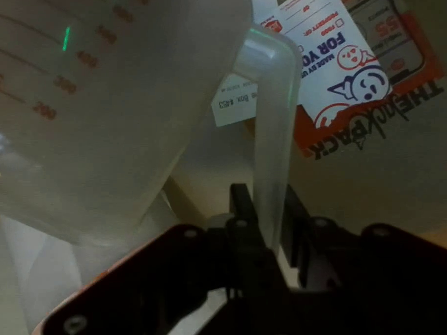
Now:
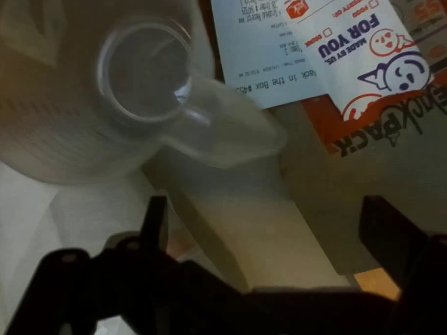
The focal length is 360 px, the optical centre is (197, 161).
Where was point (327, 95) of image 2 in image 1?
[300, 105]
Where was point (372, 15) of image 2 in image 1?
[338, 34]
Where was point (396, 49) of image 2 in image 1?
[360, 63]
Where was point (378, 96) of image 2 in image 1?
[346, 105]
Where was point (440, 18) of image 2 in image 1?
[399, 34]
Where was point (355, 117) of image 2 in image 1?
[326, 124]
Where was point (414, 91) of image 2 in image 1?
[377, 100]
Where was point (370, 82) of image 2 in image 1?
[338, 93]
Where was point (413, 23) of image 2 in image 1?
[375, 39]
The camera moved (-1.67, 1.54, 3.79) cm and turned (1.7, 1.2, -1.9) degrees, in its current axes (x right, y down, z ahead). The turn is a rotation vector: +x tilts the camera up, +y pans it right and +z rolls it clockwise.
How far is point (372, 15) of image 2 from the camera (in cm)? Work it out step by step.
In image 1: (338, 34)
Lens distortion: small
With the camera's turn undone = (338, 34) rotated by (-1.7, -1.2, 1.9) degrees = (332, 51)
Disparity in x = 332 - 372 = -40 px
Pixels from centre = 332 - 197 = 135 px
Depth = (focal length × move right - pixels from centre × move ahead) / disparity = (360 × (-1.67) - 135 × 3.79) / (-40) = (-601.2 - 511.65) / (-40) = -1112.85 / (-40) = 27.8 cm
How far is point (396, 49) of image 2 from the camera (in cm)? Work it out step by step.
In image 1: (360, 63)
Lens distortion: small
With the camera's turn undone = (360, 63) rotated by (-1.7, -1.2, 1.9) degrees = (353, 80)
Disparity in x = 353 - 396 = -43 px
Pixels from centre = 353 - 197 = 156 px
Depth = (focal length × move right - pixels from centre × move ahead) / disparity = (360 × (-1.67) - 156 × 3.79) / (-43) = (-601.2 - 591.24) / (-43) = -1192.44 / (-43) = 27.7 cm
